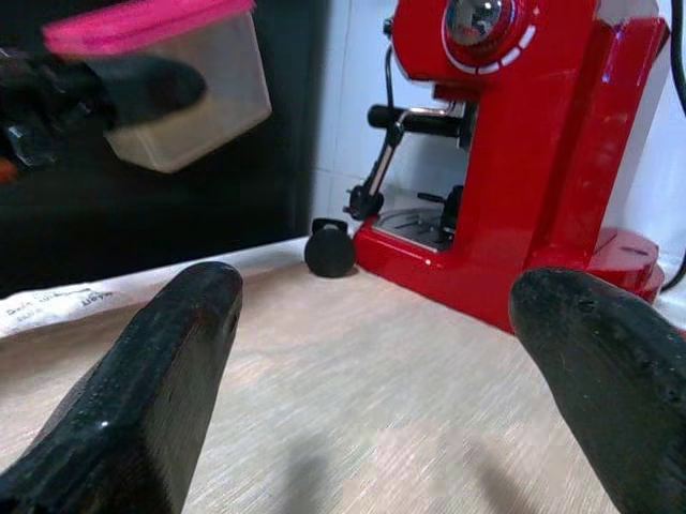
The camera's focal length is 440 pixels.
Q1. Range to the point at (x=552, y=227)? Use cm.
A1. Approx. 34.8 cm

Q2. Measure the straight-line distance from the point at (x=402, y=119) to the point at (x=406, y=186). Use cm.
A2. Approx. 22.5 cm

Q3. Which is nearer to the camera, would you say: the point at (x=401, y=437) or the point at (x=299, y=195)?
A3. The point at (x=401, y=437)

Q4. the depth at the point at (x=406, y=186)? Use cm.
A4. Approx. 64.6 cm

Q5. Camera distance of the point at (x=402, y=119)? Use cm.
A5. Approx. 42.7 cm

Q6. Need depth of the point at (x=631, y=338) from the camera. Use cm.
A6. Approx. 6.5 cm

